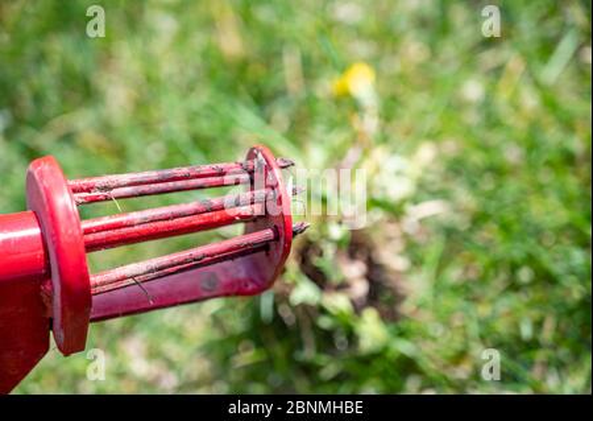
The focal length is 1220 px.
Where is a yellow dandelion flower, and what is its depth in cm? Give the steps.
Position in the image: (355, 81)
Edge pixels: (334, 91), (373, 71)
Span in the image = sqrt((373 - 334)^2 + (91 - 71)^2) = 44 px
True span ≈ 3.2 cm
Distance = focal length * true span / span in the image = 1220 * 3.2 / 44 = 88.7 cm
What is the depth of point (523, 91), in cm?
92.9
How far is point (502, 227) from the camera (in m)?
0.832
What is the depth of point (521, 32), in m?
0.964
